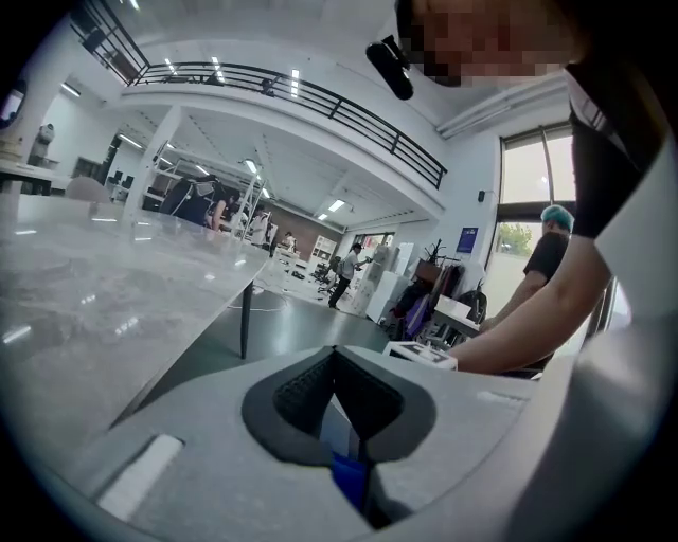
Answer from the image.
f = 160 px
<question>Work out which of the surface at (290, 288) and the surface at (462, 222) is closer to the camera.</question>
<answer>surface at (462, 222)</answer>
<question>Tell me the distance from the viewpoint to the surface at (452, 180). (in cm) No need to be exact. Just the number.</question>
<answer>272</answer>
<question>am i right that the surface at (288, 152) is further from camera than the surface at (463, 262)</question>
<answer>Yes.</answer>
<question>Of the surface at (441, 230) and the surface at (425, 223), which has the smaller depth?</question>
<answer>surface at (441, 230)</answer>
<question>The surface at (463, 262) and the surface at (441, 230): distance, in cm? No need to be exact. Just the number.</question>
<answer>98</answer>
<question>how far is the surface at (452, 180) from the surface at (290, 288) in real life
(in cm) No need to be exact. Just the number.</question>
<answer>443</answer>
